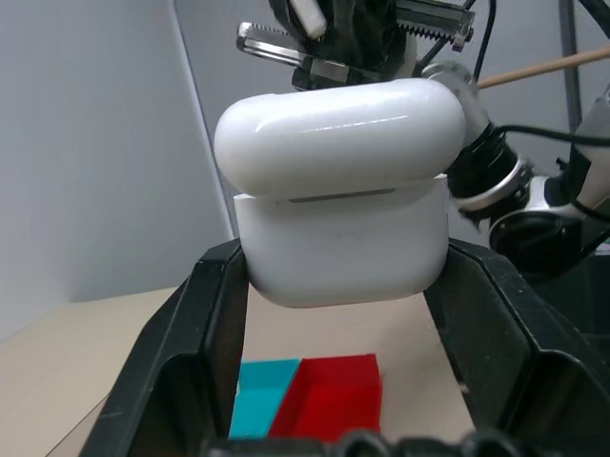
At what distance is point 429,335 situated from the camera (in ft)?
1.294

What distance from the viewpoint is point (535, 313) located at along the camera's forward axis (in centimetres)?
6.3

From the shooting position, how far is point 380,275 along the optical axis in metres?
0.087

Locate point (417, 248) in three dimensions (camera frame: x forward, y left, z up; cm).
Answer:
(8.4, -2.5, -0.4)

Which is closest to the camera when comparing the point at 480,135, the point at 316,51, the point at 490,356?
the point at 490,356

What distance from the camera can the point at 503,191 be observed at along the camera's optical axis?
1.000 feet

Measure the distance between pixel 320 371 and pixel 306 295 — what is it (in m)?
0.276

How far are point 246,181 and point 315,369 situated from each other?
30.2cm

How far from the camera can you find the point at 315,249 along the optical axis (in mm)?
86

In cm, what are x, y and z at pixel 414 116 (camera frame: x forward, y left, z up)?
(6.8, -2.0, 2.1)

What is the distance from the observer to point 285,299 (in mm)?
90

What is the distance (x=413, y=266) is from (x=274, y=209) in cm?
3.4

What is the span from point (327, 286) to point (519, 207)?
0.284 m

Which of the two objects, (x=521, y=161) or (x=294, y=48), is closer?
(x=294, y=48)

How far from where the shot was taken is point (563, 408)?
5.8 centimetres

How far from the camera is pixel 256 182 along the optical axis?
2.89 inches

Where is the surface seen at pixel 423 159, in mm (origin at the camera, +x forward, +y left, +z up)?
(72, -23, 14)

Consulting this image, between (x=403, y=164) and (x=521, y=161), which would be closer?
(x=403, y=164)

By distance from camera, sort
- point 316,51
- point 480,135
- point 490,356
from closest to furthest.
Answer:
point 490,356 < point 316,51 < point 480,135

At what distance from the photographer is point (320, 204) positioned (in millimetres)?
82

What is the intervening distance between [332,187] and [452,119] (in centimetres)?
2.6

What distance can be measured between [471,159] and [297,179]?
0.873 ft

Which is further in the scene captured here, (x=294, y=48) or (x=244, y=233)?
(x=294, y=48)
